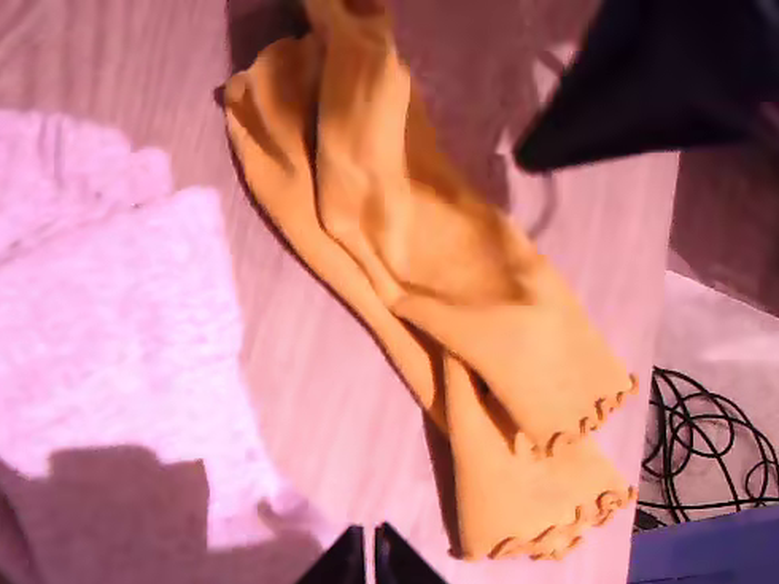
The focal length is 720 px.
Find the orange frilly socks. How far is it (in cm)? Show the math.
Position in the image: (461, 319)
Edges: (300, 37), (582, 532)
Size in the image = √((582 − 300)² + (532 − 37)²) = 570 px
True size ≈ 22.7 cm
Distance from the camera = focal length × true size / size in the image = 720 × 22.7 / 570 = 28.7 cm
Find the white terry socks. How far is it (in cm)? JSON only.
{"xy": [97, 319], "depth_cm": 21.4}
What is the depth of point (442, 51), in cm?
32.5
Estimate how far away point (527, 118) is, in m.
0.333
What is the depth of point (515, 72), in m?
0.337
